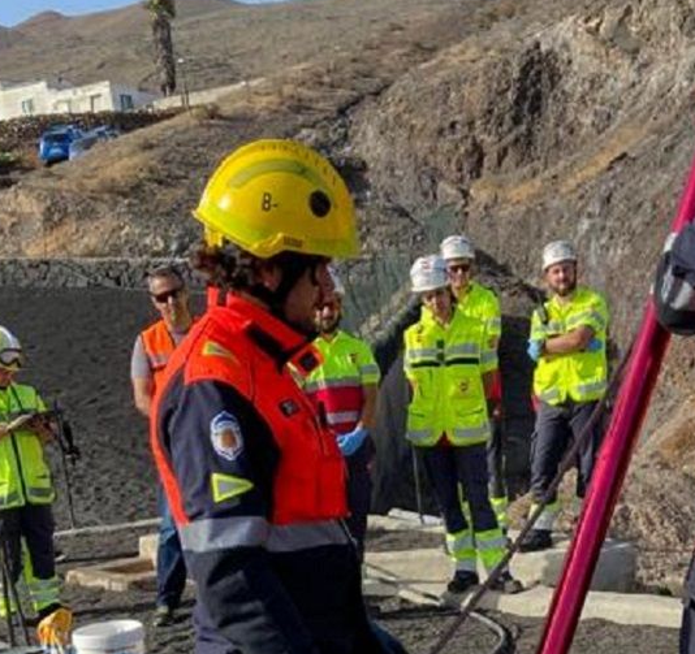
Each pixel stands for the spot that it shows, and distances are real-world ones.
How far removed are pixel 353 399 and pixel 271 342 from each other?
5.39m

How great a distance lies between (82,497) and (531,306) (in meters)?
14.7

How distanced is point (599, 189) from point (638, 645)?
24.8 metres

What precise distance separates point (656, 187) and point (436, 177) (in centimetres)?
1020

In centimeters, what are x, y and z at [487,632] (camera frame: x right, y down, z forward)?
(77, 169, 817)

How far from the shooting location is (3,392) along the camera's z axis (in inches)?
350

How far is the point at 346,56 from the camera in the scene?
4779 centimetres

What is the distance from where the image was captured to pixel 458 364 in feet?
31.3

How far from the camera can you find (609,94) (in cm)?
3618

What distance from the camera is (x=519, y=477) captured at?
1933 cm

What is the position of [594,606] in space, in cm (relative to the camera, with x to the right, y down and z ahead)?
(136, 154, 817)

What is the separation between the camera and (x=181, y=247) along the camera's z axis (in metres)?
34.9

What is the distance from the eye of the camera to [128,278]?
32.5 m

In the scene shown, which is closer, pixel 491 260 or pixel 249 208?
pixel 249 208

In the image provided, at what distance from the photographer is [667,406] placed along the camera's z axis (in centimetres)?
2132

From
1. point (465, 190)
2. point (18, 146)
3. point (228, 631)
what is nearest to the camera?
point (228, 631)

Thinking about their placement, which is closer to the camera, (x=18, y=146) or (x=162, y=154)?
(x=162, y=154)

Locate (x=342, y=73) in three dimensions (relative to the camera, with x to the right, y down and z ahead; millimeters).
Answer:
(-104, -7542, 46143)

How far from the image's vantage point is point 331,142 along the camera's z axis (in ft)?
138

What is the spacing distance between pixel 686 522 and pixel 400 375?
10410mm

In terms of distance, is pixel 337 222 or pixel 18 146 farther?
pixel 18 146

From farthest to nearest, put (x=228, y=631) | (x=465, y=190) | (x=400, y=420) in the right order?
(x=465, y=190) → (x=400, y=420) → (x=228, y=631)

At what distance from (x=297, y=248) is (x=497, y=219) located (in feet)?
107
